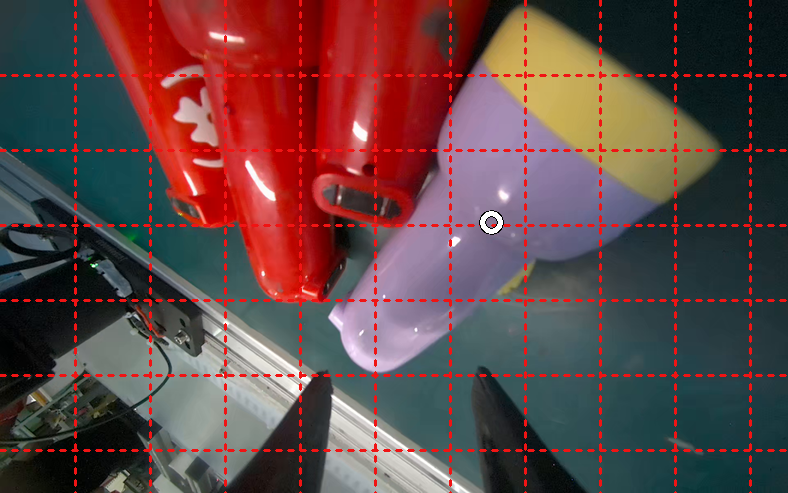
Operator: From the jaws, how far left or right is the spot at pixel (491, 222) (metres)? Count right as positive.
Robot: +0.017
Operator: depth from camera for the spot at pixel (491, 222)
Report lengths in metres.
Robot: 0.062
